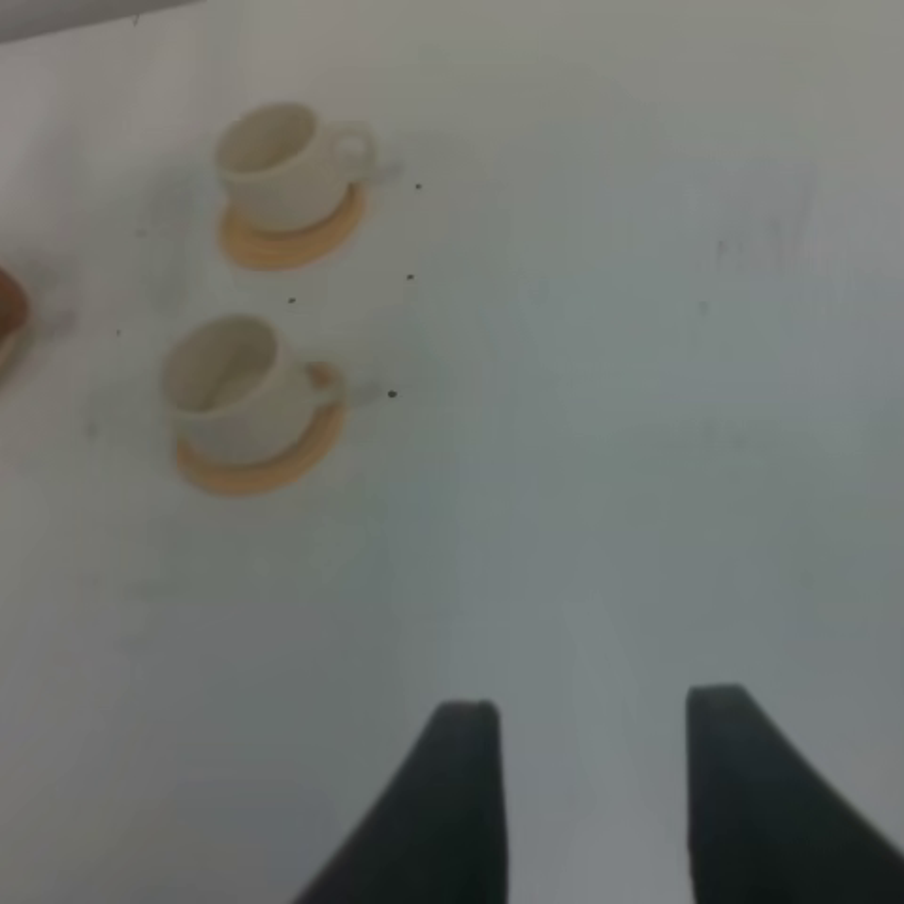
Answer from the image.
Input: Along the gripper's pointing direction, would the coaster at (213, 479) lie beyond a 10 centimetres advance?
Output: Yes.
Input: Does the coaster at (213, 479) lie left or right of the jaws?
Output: Left.
